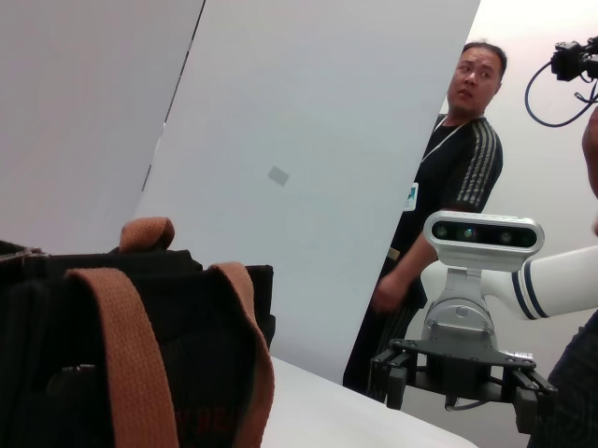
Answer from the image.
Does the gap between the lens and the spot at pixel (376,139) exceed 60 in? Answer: no
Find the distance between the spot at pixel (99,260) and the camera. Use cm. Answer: around 24.3 cm
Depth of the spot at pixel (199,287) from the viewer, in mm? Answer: around 282 mm
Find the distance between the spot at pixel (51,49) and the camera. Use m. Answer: around 0.616 m
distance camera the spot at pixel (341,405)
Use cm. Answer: around 74.7 cm
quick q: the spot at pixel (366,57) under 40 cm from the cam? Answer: no
